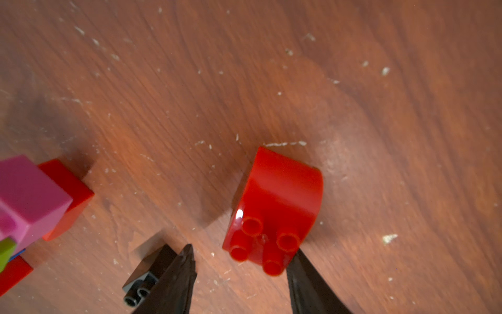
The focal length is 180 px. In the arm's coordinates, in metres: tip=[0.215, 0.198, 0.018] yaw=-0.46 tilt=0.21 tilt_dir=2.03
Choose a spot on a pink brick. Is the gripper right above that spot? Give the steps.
Pink brick: at (35, 203)
Where the gripper would land: (246, 236)
Error right in the image ≈ -0.099 m
Error up in the image ≈ 0.030 m
Image right, in the arm's axes = (cos(yaw), sin(yaw)) = (cos(-0.46), sin(-0.46)) = (0.896, -0.444)
Image up, in the arm's axes = (-sin(yaw), cos(yaw)) = (0.444, 0.896)
Move = error right × image right + error up × image up = -0.099 × (0.896, -0.444) + 0.030 × (0.444, 0.896) = (-0.075, 0.071) m
Goal = tip + move = (0.215, 0.198) + (-0.075, 0.071) = (0.140, 0.269) m
Distance to move = √((-0.075)² + 0.071²) = 0.103 m
Lined up (within 0.02 m)? 0.103 ≥ 0.02, so no
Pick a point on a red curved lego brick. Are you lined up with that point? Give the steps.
Red curved lego brick: at (274, 215)
Where the gripper would land: (246, 236)
Error right in the image ≈ 0.014 m
Error up in the image ≈ 0.033 m
Image right, in the arm's axes = (cos(yaw), sin(yaw)) = (cos(-0.46), sin(-0.46)) = (0.896, -0.444)
Image up, in the arm's axes = (-sin(yaw), cos(yaw)) = (0.444, 0.896)
Move = error right × image right + error up × image up = 0.014 × (0.896, -0.444) + 0.033 × (0.444, 0.896) = (0.027, 0.023) m
Goal = tip + move = (0.215, 0.198) + (0.027, 0.023) = (0.242, 0.221) m
Distance to move = √(0.027² + 0.023²) = 0.035 m
Lined up (within 0.02 m)? 0.035 ≥ 0.02, so no
